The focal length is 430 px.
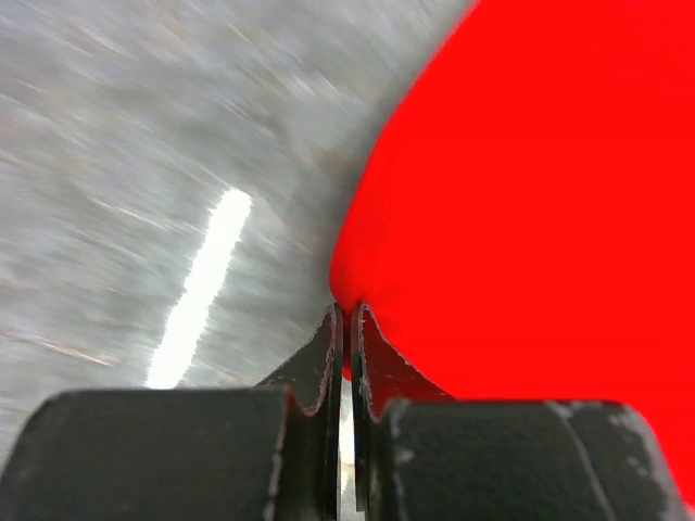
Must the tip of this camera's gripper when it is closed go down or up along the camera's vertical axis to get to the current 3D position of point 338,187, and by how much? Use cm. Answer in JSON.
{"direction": "up", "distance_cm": 4.7}

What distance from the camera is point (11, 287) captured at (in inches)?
6.04

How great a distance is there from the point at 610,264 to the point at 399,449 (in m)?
0.18

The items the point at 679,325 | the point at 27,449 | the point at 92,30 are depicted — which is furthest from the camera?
the point at 679,325

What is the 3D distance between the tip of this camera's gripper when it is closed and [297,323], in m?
0.03

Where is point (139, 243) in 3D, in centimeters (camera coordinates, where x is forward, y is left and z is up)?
(15.7, 7.9, 0.7)

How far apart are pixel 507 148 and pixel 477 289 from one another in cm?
5.6

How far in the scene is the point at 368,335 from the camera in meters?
0.11

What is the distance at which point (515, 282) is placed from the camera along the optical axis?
173 mm

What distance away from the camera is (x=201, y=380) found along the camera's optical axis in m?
0.17

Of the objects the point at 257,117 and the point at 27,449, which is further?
the point at 257,117

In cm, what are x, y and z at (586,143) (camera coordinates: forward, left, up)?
(16.7, -9.2, 4.7)

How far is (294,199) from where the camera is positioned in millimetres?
162

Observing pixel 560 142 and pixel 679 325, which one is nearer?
pixel 560 142

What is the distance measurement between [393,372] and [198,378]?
0.351 ft

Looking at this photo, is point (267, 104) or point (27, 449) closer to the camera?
point (27, 449)

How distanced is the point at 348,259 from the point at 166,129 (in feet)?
0.27

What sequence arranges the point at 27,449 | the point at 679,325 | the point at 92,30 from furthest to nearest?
the point at 679,325 → the point at 92,30 → the point at 27,449

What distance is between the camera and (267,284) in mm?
164

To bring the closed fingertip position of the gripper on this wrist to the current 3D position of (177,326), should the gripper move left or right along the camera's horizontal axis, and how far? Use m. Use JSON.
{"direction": "left", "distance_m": 0.065}

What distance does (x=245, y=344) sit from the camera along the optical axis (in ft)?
0.54

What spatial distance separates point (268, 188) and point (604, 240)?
138 mm

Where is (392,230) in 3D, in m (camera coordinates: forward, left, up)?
(0.163, -0.015, 0.012)

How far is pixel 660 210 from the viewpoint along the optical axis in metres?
0.18

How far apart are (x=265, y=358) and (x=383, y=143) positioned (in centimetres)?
9.4

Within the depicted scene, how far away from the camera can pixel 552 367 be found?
0.598ft

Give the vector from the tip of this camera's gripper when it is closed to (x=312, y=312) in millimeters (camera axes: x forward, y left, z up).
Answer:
(18, 15, -1)
